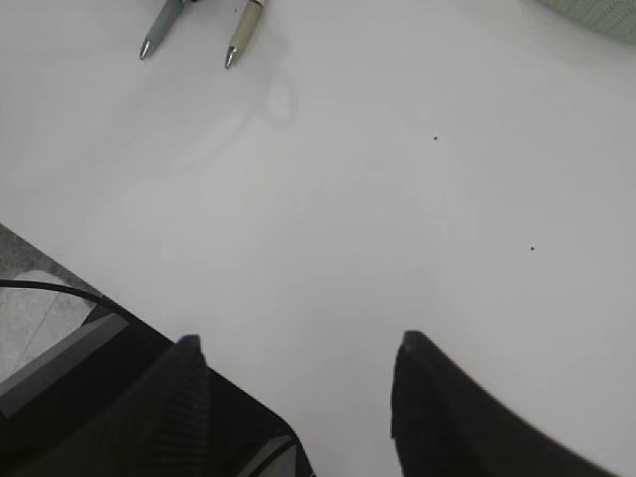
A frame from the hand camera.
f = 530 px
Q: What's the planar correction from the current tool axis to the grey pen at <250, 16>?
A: Shift 2.8 cm left and 5.9 cm up.
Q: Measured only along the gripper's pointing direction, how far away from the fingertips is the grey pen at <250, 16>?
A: The grey pen at <250, 16>: 34.6 cm.
